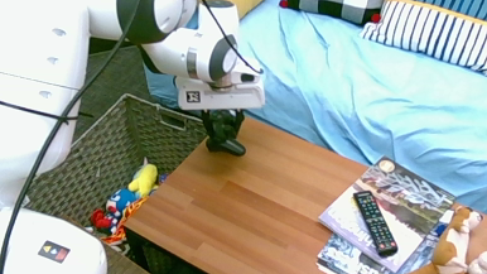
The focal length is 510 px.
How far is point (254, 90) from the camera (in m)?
1.17
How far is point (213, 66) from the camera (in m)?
0.98
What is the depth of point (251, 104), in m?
1.19
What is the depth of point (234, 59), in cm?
103.3
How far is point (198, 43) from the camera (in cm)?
98.7
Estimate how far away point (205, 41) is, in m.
0.99
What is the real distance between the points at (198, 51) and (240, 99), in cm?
22.2
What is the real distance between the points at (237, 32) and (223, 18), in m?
0.06
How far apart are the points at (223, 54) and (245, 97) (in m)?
0.20
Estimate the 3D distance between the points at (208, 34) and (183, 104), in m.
0.23
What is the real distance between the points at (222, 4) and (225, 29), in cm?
5.7
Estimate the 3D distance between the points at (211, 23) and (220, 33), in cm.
2.8
